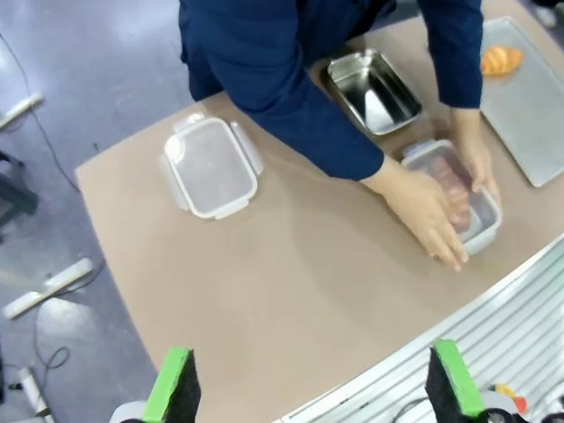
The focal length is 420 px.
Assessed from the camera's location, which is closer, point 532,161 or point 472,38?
point 472,38

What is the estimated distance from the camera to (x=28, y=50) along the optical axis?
79.59 inches

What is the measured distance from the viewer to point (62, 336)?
1.556 m

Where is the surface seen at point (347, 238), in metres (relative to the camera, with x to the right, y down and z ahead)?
(0.115, 0.047, 0.725)

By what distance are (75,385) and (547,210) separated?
1756 mm

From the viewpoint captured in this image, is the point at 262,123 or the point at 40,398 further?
the point at 40,398

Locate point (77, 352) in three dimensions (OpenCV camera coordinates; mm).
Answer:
(-865, 569, 1533)

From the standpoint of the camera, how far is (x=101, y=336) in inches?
61.27

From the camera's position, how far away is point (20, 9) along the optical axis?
7.032ft

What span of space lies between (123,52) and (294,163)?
1661 mm

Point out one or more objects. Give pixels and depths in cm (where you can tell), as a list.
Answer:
- rail (543, 325): 79.3 cm
- clear plastic lid (211, 166)
- metal container (487, 216): 69.7 cm

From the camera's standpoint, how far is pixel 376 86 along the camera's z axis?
82.7 cm

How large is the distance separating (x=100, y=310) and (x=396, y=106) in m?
1.404

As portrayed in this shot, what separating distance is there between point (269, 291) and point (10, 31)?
8.364 feet

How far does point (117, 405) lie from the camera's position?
146.4 cm

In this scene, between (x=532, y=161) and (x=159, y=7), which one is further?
(x=159, y=7)

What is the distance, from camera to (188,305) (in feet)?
2.269

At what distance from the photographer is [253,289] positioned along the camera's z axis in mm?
698
